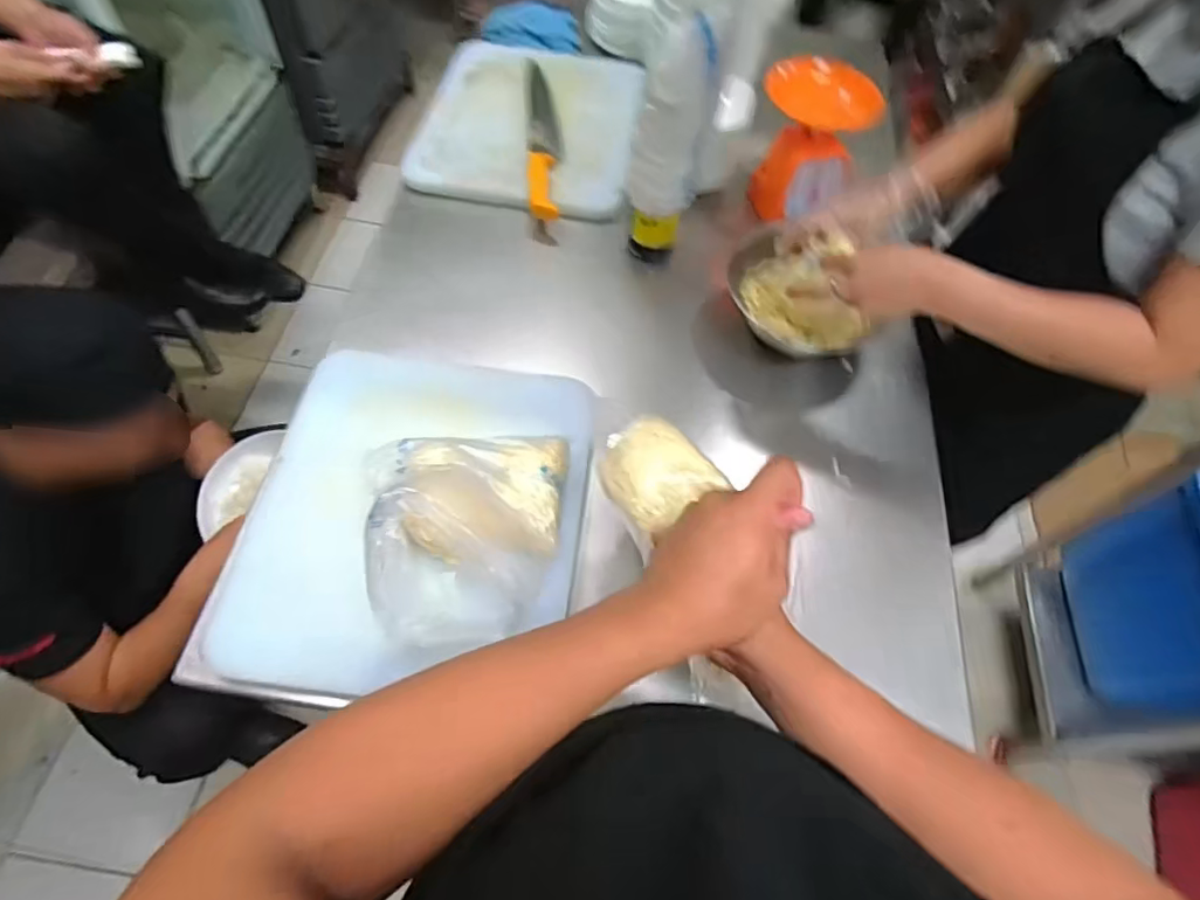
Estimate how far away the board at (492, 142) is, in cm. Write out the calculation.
Endpoints: (421, 119), (629, 154)
Physical size ≈ 34.3 cm
Size in the image = √((629 - 421)² + (154 - 119)²) = 211 px
Focal length ≈ 650 px
Distance = focal length × physical size / size in the image = 650 × 34.3 / 211 = 105.7 cm
